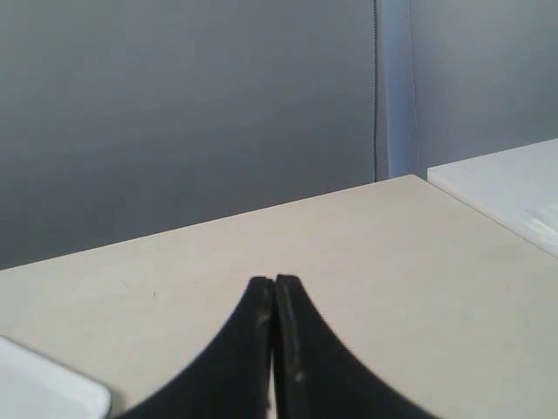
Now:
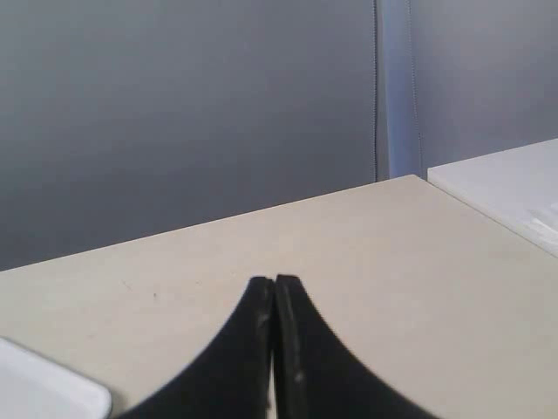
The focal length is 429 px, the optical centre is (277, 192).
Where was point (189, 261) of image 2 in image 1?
[189, 260]
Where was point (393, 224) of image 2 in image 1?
[393, 224]
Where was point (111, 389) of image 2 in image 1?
[110, 389]
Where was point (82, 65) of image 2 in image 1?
[81, 64]
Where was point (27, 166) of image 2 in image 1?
[26, 164]
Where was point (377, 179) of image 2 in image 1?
[376, 179]
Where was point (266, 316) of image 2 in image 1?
on the gripper
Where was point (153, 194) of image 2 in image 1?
[153, 193]
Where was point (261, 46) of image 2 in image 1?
[260, 45]
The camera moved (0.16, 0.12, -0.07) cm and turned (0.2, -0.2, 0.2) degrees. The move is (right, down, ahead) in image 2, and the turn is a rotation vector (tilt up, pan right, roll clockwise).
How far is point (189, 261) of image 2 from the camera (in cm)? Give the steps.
Match in image 1: (189, 260)
Lens distortion: small
Without the rotation = (189, 260) rotated by (-0.2, 0.2, -0.2) degrees = (191, 262)
Shift in x = 191 - 189 = 2 px, too small to triangulate
Depth by eye: about 60.4 cm
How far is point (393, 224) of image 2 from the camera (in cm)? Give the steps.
Match in image 1: (393, 224)
Lens distortion: small
Without the rotation = (393, 224) rotated by (-0.2, 0.2, -0.2) degrees = (395, 225)
Shift in x = 395 - 393 = 2 px, too small to triangulate
Depth by eye: about 60.7 cm
